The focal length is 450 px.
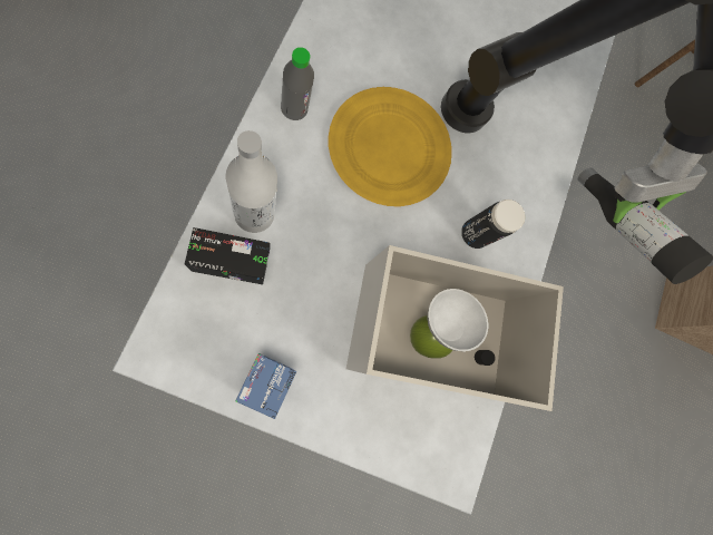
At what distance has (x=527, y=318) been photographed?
2.679 ft

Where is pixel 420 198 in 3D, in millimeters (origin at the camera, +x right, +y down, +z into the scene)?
(128, -137, 898)

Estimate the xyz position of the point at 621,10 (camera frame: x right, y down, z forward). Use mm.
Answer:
(328, -319, 568)

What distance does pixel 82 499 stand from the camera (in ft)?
4.330

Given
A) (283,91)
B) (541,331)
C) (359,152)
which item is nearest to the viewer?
(541,331)

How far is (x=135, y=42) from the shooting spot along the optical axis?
5.258 ft

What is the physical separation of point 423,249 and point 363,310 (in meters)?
0.199

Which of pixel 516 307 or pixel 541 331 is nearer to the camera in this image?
pixel 541 331

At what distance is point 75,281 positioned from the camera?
4.664 feet

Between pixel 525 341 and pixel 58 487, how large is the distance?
140.2 cm

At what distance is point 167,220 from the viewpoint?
4.971 feet

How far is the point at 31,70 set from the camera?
4.957 ft

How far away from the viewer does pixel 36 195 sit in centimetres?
144.3

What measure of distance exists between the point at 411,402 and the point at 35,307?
125.7 cm

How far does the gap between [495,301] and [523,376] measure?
167 mm

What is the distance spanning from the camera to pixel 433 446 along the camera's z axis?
2.724 ft

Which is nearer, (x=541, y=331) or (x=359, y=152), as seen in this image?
(x=541, y=331)

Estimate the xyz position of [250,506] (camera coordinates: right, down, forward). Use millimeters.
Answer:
(-337, 759, 1411)

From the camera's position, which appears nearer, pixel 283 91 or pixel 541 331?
pixel 541 331

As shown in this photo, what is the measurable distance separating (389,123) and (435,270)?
0.346 meters

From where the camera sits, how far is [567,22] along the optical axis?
0.638 metres

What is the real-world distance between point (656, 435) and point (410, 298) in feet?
4.822

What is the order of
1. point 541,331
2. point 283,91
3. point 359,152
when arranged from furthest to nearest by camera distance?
point 359,152, point 283,91, point 541,331
